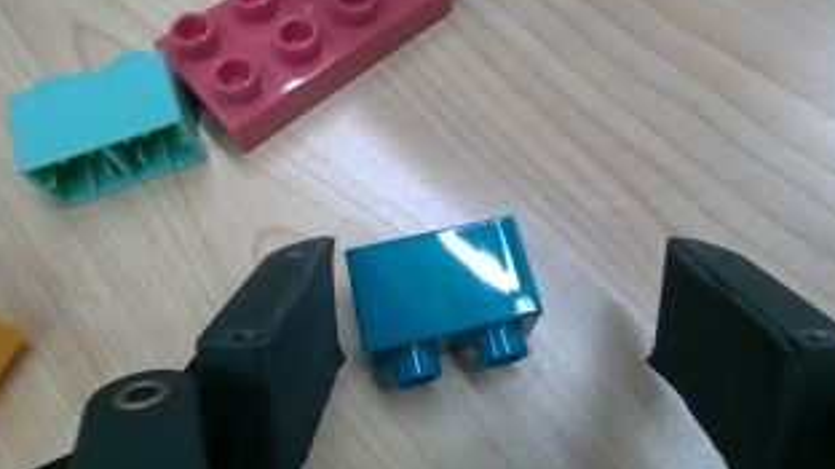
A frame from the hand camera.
Estimate, in the real 3D scene, the distance from the teal brick at pixel (103, 121) to the blue brick at pixel (445, 293). 7.6 cm
